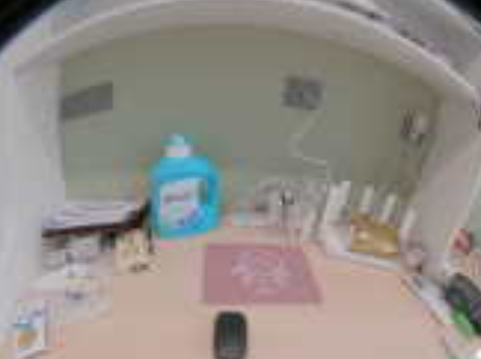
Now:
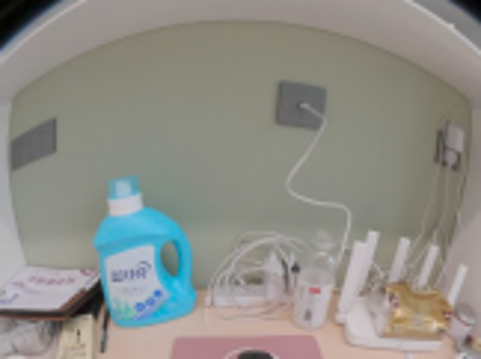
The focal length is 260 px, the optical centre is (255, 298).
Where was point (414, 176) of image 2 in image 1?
[382, 146]
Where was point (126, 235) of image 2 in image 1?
[180, 171]
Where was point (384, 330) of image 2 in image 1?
[351, 246]
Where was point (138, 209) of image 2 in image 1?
[187, 154]
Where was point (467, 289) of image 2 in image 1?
[421, 232]
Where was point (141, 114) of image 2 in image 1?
[187, 88]
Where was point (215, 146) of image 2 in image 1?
[240, 116]
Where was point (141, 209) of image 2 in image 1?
[189, 154]
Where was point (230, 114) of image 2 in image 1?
[253, 95]
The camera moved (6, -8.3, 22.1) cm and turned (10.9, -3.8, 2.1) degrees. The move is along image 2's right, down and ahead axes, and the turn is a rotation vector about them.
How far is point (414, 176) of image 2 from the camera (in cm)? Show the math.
In image 1: (382, 146)
Lens distortion: too large to triangulate
Estimated depth ≈ 45.2 cm
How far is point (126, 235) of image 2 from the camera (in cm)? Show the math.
In image 1: (180, 171)
Lens distortion: too large to triangulate
Estimated depth ≈ 36.8 cm
